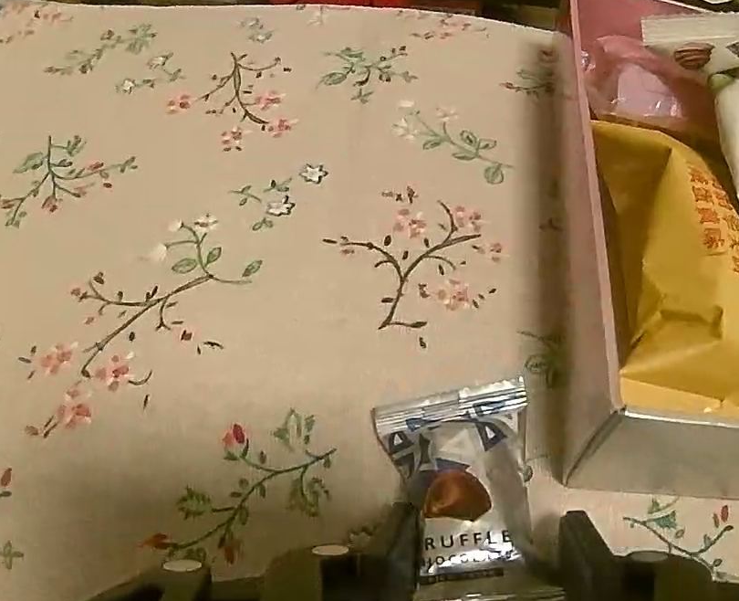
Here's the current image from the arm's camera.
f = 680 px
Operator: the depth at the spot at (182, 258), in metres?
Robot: 0.207 metres
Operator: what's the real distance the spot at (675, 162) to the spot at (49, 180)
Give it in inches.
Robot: 8.2 inches
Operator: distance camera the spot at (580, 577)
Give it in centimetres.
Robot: 10.2 centimetres
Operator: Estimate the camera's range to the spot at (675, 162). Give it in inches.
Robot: 6.8 inches
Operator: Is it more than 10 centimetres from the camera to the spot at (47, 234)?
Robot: yes
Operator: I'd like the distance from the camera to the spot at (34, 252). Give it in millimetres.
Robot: 208 millimetres
